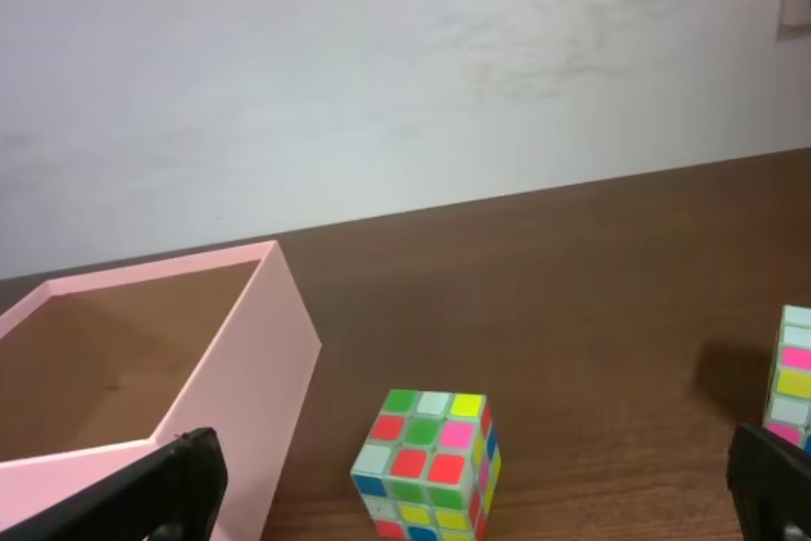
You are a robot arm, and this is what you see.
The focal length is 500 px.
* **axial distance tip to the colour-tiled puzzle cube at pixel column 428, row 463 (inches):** 4
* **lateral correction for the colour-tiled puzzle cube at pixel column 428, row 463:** left
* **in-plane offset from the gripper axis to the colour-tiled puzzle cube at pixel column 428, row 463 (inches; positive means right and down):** [-1, 4]
